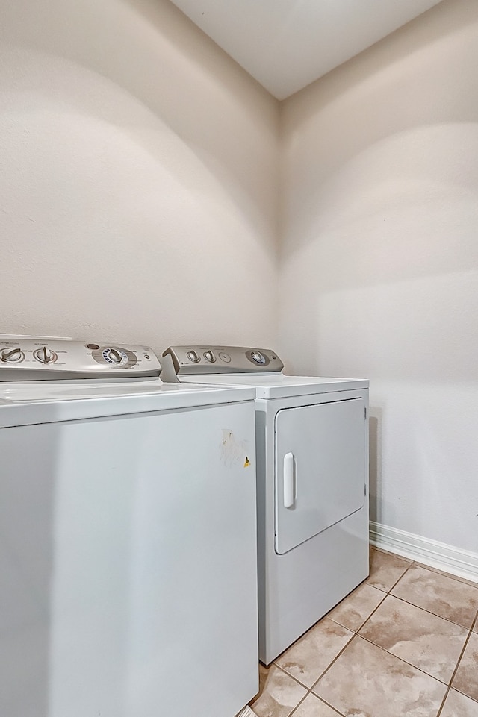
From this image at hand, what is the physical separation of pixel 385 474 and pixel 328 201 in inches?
58.3

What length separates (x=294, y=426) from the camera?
1099mm

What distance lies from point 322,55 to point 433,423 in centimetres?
195

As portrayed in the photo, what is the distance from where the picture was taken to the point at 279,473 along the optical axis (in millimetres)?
1050

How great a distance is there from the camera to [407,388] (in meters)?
1.65

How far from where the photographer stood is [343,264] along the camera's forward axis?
1.89m

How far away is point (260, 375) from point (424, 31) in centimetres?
173

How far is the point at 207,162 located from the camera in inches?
68.9

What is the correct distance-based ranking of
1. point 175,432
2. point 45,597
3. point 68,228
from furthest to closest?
1. point 68,228
2. point 175,432
3. point 45,597

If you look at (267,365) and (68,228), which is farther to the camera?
(267,365)

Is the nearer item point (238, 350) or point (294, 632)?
point (294, 632)

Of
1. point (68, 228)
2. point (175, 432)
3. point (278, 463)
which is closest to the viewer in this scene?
point (175, 432)

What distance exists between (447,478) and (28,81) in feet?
7.21

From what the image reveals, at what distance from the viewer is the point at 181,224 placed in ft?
5.38

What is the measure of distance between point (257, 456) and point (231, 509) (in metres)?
0.20

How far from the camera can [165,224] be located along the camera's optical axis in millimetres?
1577

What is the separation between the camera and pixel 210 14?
1636 mm

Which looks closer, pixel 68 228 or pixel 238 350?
pixel 68 228

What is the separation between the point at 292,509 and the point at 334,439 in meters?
0.31

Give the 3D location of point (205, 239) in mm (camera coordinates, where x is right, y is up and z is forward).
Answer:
(-168, 592, 1743)

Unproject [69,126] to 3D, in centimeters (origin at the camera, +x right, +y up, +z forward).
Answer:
(-61, 84, 127)

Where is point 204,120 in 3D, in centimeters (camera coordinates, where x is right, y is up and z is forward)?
(-17, 118, 174)

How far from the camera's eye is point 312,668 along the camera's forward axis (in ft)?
3.38
